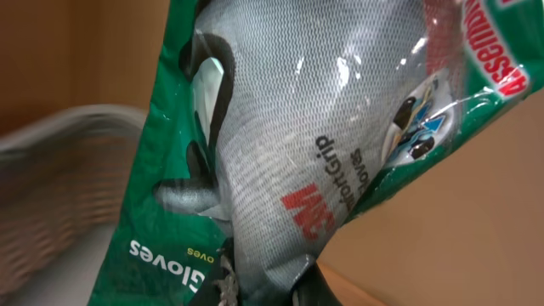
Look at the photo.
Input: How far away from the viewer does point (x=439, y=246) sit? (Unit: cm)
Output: 55.7 cm
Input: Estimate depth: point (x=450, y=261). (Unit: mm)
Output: 564 mm
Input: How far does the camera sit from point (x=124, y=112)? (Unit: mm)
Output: 362 mm
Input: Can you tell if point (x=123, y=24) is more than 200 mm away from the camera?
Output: Yes
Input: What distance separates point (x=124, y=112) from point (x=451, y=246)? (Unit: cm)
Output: 63.0 cm
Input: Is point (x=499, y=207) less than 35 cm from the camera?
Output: No
